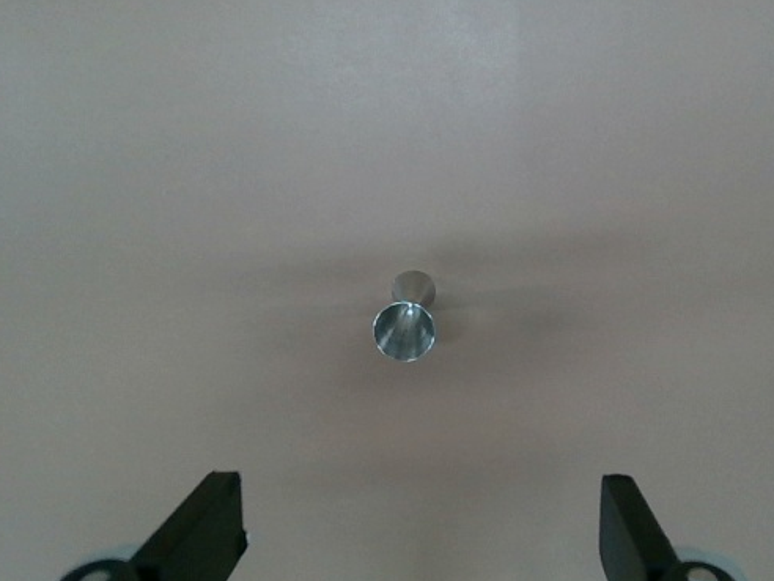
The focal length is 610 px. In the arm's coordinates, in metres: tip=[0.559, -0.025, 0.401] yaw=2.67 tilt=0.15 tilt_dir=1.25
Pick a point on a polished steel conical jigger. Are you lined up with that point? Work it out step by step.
Polished steel conical jigger: pixel (403, 326)
Spot straight below the gripper: (441, 219)
Offset right in the image ≈ -0.029 m
Offset up in the image ≈ -0.063 m
Image right, in the arm's axes = (cos(yaw), sin(yaw)) = (cos(2.67), sin(2.67)) = (-0.891, 0.454)
Image up, in the arm's axes = (-sin(yaw), cos(yaw)) = (-0.454, -0.891)
Move = offset right × image right + offset up × image up = -0.029 × (-0.891, 0.454) + (-0.063) × (-0.454, -0.891) = (0.054, 0.043) m
Goal = tip + move = (0.559, -0.025) + (0.054, 0.043) = (0.613, 0.018) m
Length of the move = √(0.054² + 0.043²) = 0.069 m
Lined up (within 0.02 m)? 0.069 ≥ 0.02, so no
